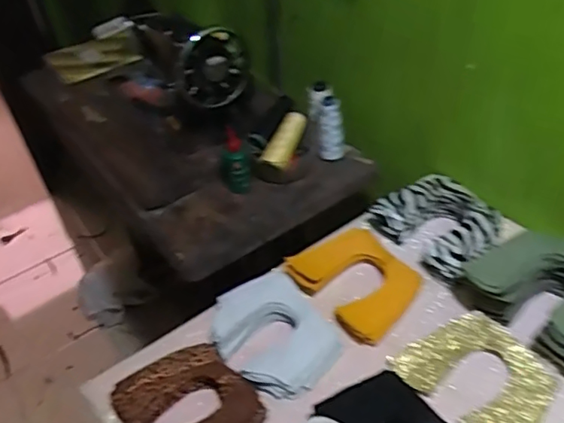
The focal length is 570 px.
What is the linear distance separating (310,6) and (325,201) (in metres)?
0.377

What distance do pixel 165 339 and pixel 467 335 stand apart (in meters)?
0.380

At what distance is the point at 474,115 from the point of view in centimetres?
82.0

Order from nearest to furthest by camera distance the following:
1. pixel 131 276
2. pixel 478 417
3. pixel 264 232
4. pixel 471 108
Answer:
pixel 478 417 → pixel 471 108 → pixel 264 232 → pixel 131 276

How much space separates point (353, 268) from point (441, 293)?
0.398ft

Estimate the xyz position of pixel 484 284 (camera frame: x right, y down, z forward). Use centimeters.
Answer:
(24.6, 8.8, 68.7)

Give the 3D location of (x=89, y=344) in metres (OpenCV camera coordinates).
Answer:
(-0.592, 0.408, 1.741)

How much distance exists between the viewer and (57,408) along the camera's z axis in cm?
153.8

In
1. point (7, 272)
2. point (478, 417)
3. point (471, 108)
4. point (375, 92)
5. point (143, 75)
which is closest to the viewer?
point (478, 417)

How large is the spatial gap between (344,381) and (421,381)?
8.9cm

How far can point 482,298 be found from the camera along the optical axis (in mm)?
690

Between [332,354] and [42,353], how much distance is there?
132.1cm

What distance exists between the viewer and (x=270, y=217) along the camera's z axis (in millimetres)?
949

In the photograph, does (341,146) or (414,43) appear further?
(341,146)

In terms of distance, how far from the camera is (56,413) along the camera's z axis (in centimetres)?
147.9

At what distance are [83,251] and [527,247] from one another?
181.2 cm

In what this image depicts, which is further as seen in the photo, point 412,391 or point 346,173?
point 346,173

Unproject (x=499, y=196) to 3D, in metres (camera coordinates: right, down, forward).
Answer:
(0.318, -0.023, 0.829)

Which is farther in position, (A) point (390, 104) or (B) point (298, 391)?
(A) point (390, 104)

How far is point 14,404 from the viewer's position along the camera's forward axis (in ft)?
5.002

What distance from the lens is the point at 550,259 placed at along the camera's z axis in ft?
2.281

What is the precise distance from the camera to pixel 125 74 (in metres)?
1.295

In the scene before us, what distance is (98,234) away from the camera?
2157 mm
